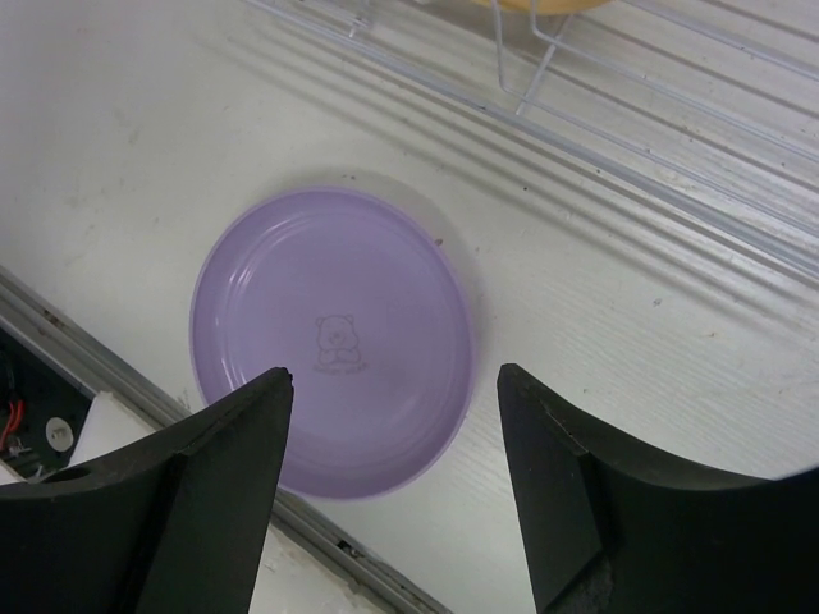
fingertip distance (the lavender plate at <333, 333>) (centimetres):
18.6
